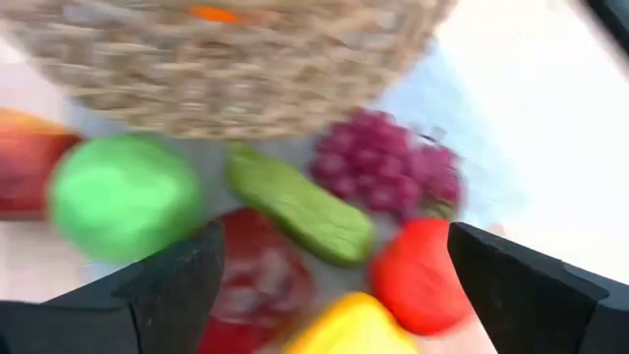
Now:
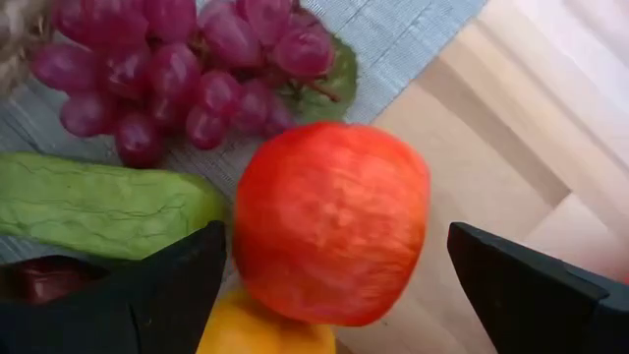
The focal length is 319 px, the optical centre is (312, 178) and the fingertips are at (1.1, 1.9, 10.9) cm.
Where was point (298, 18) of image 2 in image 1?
[452, 172]
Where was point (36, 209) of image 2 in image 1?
[287, 196]
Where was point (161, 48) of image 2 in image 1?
[385, 155]
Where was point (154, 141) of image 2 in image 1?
[351, 192]
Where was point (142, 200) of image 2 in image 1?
[343, 218]
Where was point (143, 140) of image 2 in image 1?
[349, 190]
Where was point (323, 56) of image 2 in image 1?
[453, 193]
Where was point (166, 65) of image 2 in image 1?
[387, 163]
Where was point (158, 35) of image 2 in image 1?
[385, 150]
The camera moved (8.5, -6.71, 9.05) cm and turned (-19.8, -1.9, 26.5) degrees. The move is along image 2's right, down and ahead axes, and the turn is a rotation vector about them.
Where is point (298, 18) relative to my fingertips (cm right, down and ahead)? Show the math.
Match in image 1: (452, 172)
Lens distortion: small
With the camera's turn undone = (452, 172) rotated by (19.8, 1.9, -26.5) degrees = (434, -16)
Shift in x = 434 - 298 = 136 px
Pixels from centre = 434 - 312 = 122 px
Depth = (focal length × move right - pixels from centre × move ahead) / shift = (319 × 8.5 - 122 × 9.05) / 136 = (2711.5 - 1104.1) / 136 = 1607.4 / 136 = 11.8 cm
Right of the camera = (x - centre x) × depth / focal length = (298 - 312) × 11.8 / 319 = -0.5 cm
Down from the camera = (y - centre y) × depth / focal length = (18 - 178) × 11.8 / 319 = -5.9 cm
From the fingertips = (right, down, depth) - fingertips = (-0.5, -5.9, 11.8) - (1.1, 1.9, 10.9) = (-1.6, -7.8, 0.9) cm
Would the fingertips close on that exact spot? no
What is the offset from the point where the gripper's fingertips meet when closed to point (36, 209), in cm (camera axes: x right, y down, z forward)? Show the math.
Match in image 1: (287, 196)
Lens distortion: small
With the camera's turn undone = (287, 196) rotated by (19.8, 1.9, -26.5) degrees = (282, 95)
Shift in x = 282 - 36 = 246 px
Pixels from centre = 282 - 312 = -30 px
Depth = (focal length × move right - pixels from centre × move ahead) / shift = (319 × 8.5 - (-30) × 9.05) / 246 = (2711.5 - (-271.5)) / 246 = 2983 / 246 = 12.1 cm
Right of the camera = (x - centre x) × depth / focal length = (36 - 312) × 12.1 / 319 = -10.5 cm
Down from the camera = (y - centre y) × depth / focal length = (209 - 178) × 12.1 / 319 = 1.2 cm
From the fingertips = (right, down, depth) - fingertips = (-10.5, 1.2, 12.1) - (1.1, 1.9, 10.9) = (-11.6, -0.7, 1.2) cm
Would the fingertips close on that exact spot? no
